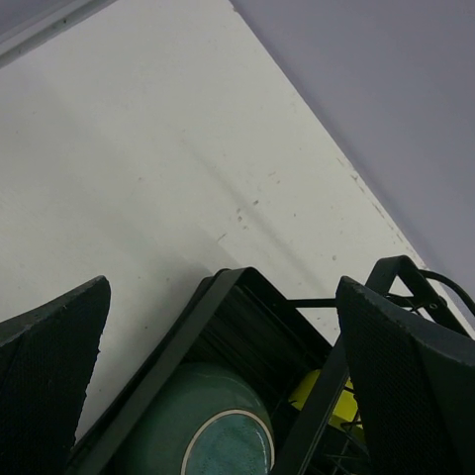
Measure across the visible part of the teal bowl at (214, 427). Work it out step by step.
True size ≈ 11.7 cm
Edge pixels: (141, 419), (269, 419)
Apparent size = 269 - 141 = 128 px
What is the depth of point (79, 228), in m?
0.410
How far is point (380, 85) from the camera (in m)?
0.545
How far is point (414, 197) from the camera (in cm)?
65.5
